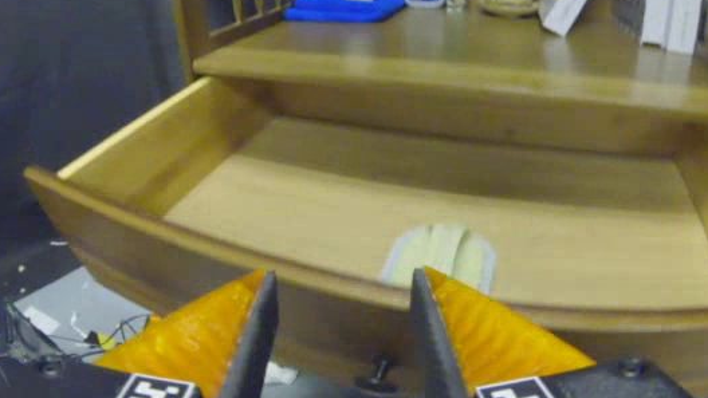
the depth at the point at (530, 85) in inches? 11.8 inches from the camera.
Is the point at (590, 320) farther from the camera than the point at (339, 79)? no
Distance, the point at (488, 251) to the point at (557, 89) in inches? 5.8 inches
